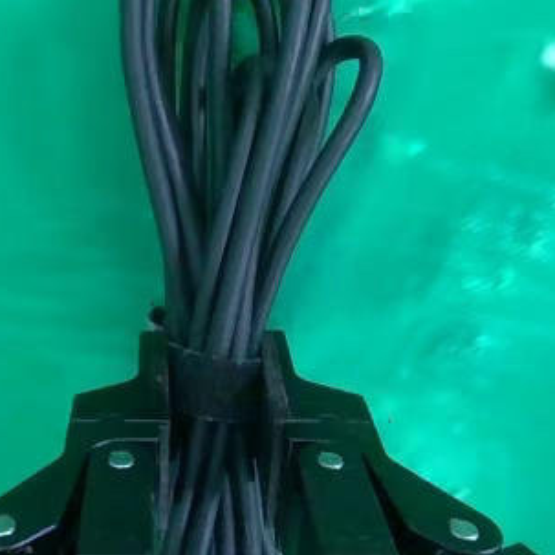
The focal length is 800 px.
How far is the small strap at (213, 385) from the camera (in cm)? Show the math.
True size ≈ 1.2 cm
Endpoints: (208, 417), (218, 358)
Size in pixels = sqrt((218 - 208)^2 + (417 - 358)^2) = 60 px
Distance from the camera = focal length * true size / size in pixels = 800 * 1.2 / 60 = 16.0 cm
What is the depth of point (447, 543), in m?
0.104
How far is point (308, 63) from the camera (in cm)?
13.9
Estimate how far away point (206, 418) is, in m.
0.153
